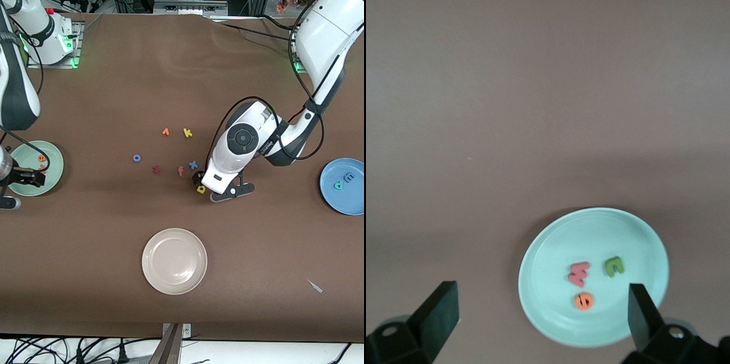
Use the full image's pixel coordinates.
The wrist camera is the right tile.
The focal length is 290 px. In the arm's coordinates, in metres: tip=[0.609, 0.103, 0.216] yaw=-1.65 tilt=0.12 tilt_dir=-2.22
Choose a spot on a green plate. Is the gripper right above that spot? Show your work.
Green plate: pixel (548, 292)
Spot straight below the gripper: (537, 200)
Gap right in the picture ≈ 0.010 m
Gap up in the picture ≈ -0.127 m
Picture right, in the arm's axes = (cos(yaw), sin(yaw)) = (cos(-1.65), sin(-1.65)) = (-0.079, -0.997)
Picture up, in the arm's axes = (-sin(yaw), cos(yaw)) = (0.997, -0.079)
Move = gap right × picture right + gap up × picture up = 0.010 × (-0.079, -0.997) + (-0.127) × (0.997, -0.079) = (-0.127, 0.000) m
Goal = tip + move = (0.609, 0.103) + (-0.127, 0.000) = (0.482, 0.103) m
Distance to move = √((-0.127)² + 0.000²) = 0.127 m
Lined up (within 0.02 m)? 0.127 ≥ 0.02, so no
